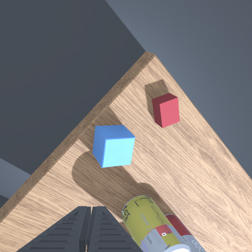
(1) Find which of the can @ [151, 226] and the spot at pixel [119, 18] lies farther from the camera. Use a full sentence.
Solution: Of the can @ [151, 226] and the spot at pixel [119, 18], the more remote from the camera is the spot at pixel [119, 18].
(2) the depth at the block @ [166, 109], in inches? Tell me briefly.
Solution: Measured from the camera, the block @ [166, 109] is 15.3 in away.
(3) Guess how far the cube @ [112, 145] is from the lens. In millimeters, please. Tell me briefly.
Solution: The cube @ [112, 145] sits 349 mm from the camera.
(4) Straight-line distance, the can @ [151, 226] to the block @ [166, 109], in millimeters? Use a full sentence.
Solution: In the real scene, the can @ [151, 226] and the block @ [166, 109] are separated by 182 mm, point to point.
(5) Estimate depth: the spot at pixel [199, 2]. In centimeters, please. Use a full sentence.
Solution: Measured from the camera, the spot at pixel [199, 2] is 128.8 cm away.
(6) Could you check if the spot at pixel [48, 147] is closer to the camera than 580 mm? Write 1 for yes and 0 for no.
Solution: 0
